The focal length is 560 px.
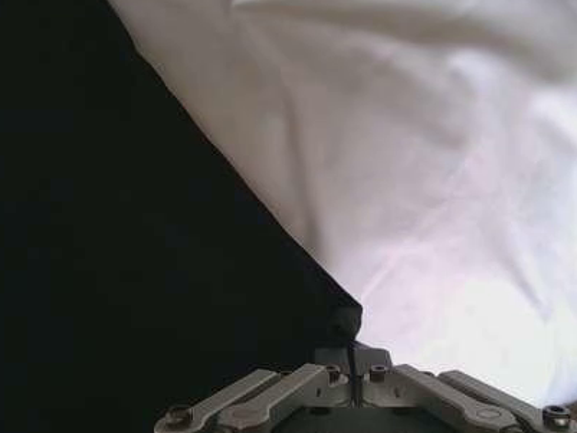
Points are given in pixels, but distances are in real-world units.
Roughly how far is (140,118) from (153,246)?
0.073 m

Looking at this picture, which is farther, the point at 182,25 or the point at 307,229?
the point at 182,25

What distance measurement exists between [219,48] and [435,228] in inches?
6.12

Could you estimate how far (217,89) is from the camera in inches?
12.37

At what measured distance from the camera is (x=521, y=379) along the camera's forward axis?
0.311 m

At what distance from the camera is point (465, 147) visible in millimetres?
287

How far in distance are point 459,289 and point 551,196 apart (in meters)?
0.071

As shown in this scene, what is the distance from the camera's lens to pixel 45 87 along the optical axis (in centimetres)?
31.5

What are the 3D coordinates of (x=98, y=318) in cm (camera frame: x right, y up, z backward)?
(-9.3, -5.1, -28.2)

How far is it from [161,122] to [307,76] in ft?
0.271

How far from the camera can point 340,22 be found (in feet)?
1.011

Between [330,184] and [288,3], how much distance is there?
0.357ft

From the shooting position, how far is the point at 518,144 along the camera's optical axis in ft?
0.948

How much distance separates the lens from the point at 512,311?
0.297m

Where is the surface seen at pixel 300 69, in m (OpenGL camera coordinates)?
(0.007, 0.079, -0.305)

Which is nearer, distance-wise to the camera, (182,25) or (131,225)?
(131,225)

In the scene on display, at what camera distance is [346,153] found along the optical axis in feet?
0.952

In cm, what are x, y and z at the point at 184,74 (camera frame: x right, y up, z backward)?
(-5.8, 8.0, -32.2)

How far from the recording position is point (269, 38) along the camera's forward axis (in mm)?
314

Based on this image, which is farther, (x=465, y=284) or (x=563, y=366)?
(x=563, y=366)

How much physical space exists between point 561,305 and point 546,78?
12.5 centimetres
